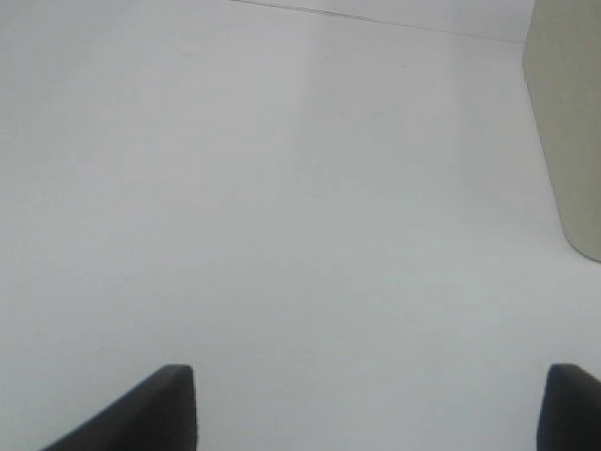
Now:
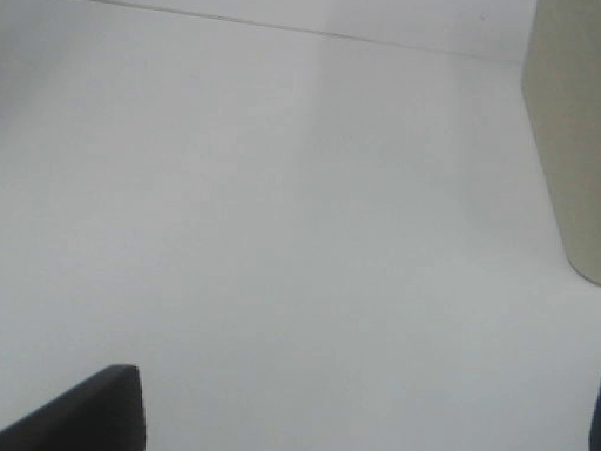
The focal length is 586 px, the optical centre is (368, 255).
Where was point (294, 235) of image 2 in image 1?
[292, 212]
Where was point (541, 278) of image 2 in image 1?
[541, 257]
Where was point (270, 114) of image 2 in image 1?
[268, 91]
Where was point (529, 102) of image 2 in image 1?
[530, 82]
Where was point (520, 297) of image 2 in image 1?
[519, 276]
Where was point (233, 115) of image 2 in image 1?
[230, 92]
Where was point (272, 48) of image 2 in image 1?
[271, 25]
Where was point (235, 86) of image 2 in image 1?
[233, 63]
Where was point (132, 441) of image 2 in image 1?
on the gripper
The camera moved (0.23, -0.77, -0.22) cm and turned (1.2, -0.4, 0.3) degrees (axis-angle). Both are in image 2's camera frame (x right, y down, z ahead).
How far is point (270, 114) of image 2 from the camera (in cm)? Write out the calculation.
In image 1: (268, 91)
Lens distortion: small
With the camera's turn undone = (268, 91) rotated by (-1.2, 0.4, -0.3) degrees = (272, 105)
Disparity in y = 105 - 114 = -9 px, too small to triangulate
Estimated depth ≈ 58.7 cm
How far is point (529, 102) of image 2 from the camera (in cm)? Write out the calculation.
In image 1: (530, 82)
Lens distortion: small
With the camera's turn undone = (530, 82) rotated by (-1.2, 0.4, -0.3) degrees = (533, 94)
Disparity in y = 94 - 102 = -8 px, too small to triangulate
Estimated depth ≈ 61.4 cm
